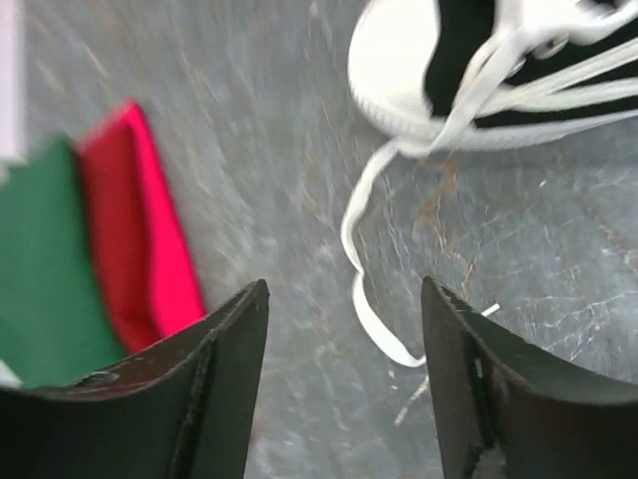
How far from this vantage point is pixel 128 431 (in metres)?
0.058

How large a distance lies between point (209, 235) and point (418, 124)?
17.0 cm

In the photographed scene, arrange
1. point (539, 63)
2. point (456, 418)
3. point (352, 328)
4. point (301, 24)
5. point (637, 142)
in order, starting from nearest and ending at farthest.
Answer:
point (456, 418) → point (539, 63) → point (637, 142) → point (352, 328) → point (301, 24)

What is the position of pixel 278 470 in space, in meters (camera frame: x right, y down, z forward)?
(-0.024, 0.139, 0.282)

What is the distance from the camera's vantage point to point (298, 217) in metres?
0.276

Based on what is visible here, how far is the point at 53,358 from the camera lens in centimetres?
30.5

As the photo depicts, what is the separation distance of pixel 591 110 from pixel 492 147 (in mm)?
54

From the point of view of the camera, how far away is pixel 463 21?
18.4 centimetres

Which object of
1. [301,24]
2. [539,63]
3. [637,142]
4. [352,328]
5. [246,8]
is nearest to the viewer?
[539,63]

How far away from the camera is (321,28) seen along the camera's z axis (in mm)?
269

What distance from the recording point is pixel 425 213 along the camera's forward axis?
0.234m

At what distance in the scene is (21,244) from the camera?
1.073 ft

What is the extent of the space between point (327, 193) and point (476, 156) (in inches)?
3.37

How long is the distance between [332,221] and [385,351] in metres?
0.077

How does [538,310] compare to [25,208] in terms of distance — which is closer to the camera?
[538,310]

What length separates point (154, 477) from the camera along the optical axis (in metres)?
0.067

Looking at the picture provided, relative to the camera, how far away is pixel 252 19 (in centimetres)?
29.7

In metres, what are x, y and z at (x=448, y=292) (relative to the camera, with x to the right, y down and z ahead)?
(0.039, 0.016, 0.136)

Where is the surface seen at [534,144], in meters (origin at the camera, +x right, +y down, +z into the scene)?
(0.099, -0.044, 0.206)

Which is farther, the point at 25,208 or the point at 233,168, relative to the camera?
the point at 25,208

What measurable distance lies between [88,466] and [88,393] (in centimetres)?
1.1

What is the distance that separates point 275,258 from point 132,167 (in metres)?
0.132

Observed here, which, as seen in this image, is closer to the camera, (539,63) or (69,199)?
(539,63)
